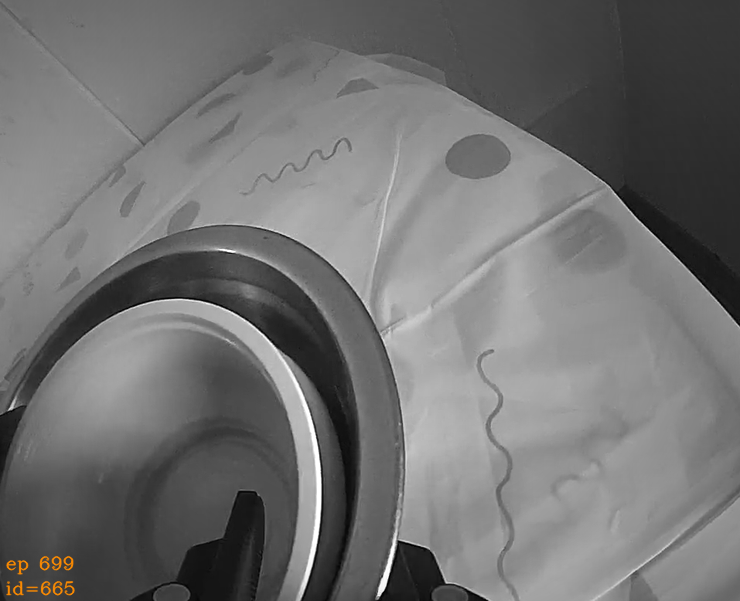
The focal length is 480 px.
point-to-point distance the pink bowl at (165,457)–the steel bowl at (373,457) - 8.5 cm
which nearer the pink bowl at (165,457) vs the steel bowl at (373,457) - The steel bowl
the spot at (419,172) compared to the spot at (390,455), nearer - The spot at (390,455)
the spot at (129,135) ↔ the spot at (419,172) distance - 34.3 cm
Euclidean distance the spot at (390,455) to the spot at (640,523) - 8.2 cm
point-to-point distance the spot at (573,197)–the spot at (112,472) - 19.8 cm
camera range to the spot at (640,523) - 10.6 cm
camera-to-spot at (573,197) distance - 17.4 cm
